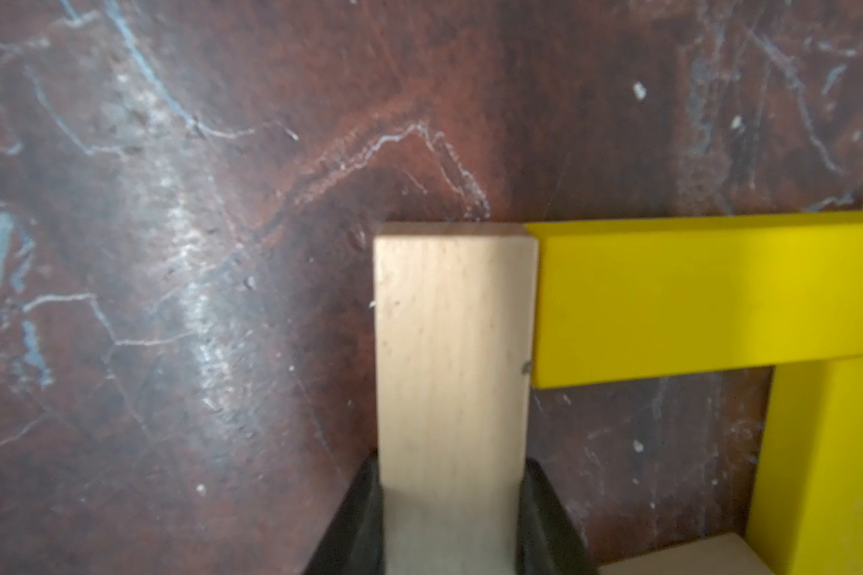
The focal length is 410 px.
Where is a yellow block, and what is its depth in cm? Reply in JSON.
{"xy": [694, 293], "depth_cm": 8.3}
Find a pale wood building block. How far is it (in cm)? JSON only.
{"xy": [454, 273], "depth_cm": 7.4}
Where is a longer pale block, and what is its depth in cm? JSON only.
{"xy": [709, 570], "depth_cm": 11.1}
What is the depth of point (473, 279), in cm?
7.4
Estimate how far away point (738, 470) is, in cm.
11.6
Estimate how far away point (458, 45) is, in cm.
7.9
